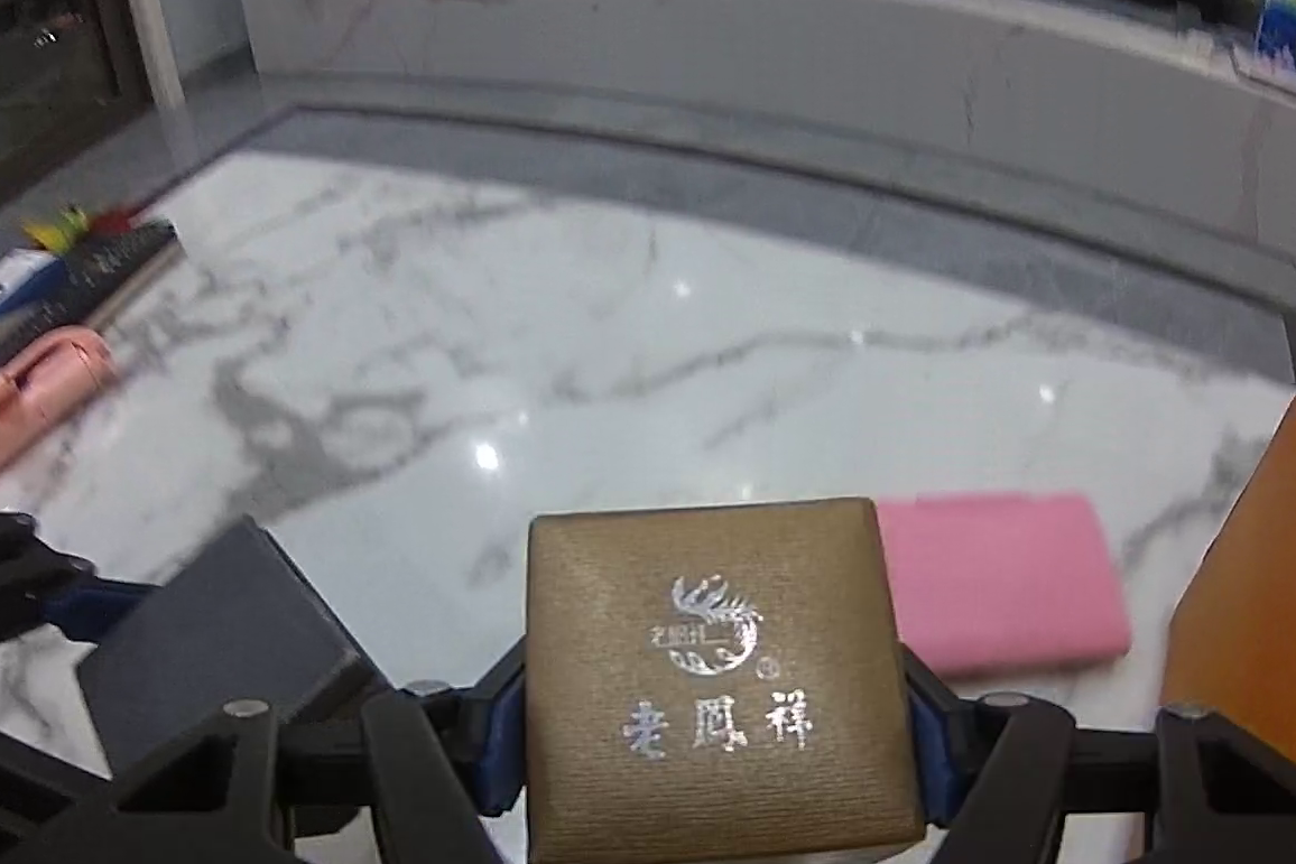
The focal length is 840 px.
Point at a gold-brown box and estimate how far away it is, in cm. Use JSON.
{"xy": [719, 678], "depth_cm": 10.8}
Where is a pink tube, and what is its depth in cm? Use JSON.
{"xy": [29, 403], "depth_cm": 37.1}
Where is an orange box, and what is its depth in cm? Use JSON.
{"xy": [1251, 600], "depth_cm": 21.4}
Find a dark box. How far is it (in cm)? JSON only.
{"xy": [220, 644], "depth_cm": 16.5}
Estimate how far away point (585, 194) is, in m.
1.422
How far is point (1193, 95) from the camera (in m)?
1.238
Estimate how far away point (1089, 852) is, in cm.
23.8
